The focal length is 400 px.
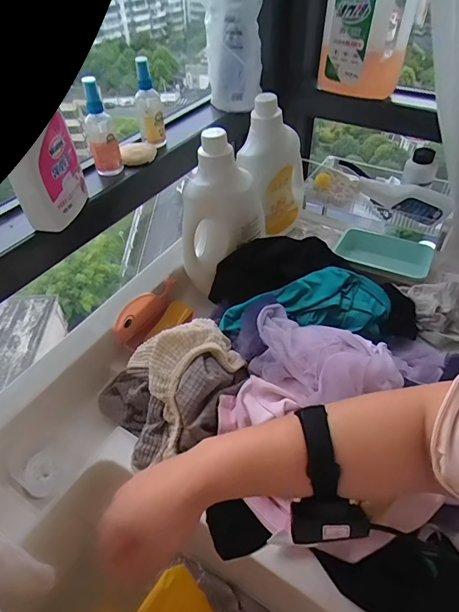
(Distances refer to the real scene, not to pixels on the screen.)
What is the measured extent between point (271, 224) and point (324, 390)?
1.469 ft

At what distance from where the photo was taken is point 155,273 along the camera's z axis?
0.707 meters

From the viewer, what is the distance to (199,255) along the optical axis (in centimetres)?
71.8

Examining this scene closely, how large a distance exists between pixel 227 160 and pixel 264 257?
0.534 ft

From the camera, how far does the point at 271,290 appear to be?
64.8cm

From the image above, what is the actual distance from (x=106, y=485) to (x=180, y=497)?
286 millimetres

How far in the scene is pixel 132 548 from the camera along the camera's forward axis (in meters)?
0.374

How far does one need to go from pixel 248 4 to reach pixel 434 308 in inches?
23.79

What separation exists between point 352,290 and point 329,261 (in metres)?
0.085

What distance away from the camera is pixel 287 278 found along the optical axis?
652mm

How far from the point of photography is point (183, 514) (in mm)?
363

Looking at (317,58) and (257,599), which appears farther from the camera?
(317,58)

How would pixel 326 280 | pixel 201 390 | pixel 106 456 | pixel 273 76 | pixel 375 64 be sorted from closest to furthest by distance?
1. pixel 201 390
2. pixel 106 456
3. pixel 326 280
4. pixel 375 64
5. pixel 273 76

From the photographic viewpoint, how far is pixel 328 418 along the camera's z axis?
1.220ft

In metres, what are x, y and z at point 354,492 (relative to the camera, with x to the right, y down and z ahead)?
(0.113, 0.168, 0.365)

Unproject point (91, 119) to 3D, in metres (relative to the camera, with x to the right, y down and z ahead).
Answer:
(-0.202, -0.274, 0.593)

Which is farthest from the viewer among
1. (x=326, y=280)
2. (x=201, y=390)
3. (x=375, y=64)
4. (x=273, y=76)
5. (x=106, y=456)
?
(x=273, y=76)

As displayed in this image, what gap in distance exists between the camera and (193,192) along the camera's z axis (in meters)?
0.645

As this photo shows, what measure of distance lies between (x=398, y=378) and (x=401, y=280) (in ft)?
0.935

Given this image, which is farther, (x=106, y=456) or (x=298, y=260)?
(x=298, y=260)

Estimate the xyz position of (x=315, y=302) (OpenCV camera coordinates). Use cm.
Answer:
(13.6, -0.6, 63.6)

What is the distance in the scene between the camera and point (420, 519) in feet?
1.391

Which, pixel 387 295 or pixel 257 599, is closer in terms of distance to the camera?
pixel 257 599
